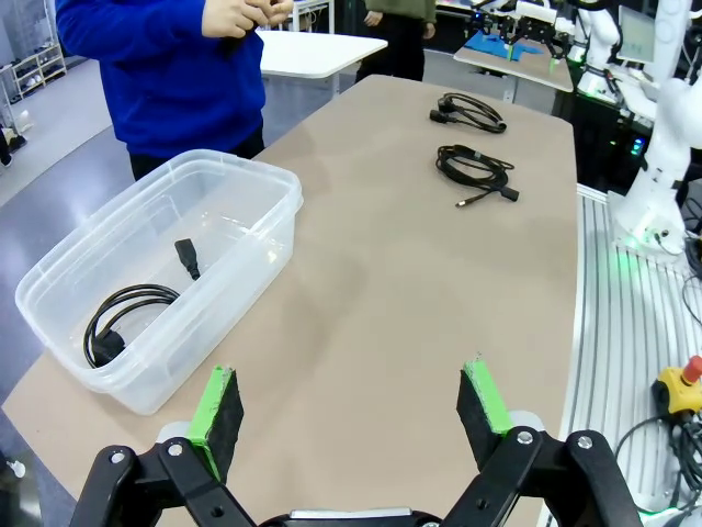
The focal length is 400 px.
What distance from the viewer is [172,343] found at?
1.086 feet

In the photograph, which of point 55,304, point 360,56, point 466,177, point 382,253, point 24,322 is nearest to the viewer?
point 55,304

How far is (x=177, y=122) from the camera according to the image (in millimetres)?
698

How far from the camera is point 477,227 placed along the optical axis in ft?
1.92

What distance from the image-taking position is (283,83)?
3.64 m

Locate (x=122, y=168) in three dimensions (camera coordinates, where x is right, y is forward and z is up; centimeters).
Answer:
(-163.0, 246.9, 73.2)

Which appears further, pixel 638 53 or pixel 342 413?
pixel 638 53

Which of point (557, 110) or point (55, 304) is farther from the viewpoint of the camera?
point (557, 110)

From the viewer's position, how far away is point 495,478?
0.09 meters

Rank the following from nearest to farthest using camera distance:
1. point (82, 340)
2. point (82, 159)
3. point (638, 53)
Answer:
point (82, 340), point (638, 53), point (82, 159)

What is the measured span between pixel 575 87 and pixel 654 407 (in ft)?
5.76

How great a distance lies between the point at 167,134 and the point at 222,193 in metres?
0.29

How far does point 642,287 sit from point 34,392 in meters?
1.09

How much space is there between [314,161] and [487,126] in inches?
16.10

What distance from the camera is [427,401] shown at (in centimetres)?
38.8

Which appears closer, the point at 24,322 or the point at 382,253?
the point at 382,253

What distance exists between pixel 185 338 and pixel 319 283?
19.5 centimetres

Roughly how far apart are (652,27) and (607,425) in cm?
276.2

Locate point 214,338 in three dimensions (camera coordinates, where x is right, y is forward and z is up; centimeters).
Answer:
(-14.7, 41.2, -7.4)

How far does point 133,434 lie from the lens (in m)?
0.35

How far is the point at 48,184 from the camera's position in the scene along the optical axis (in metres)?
2.36

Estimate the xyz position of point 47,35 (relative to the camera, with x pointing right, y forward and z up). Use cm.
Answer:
(-403.6, 348.7, 314.1)

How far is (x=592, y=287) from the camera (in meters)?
0.70
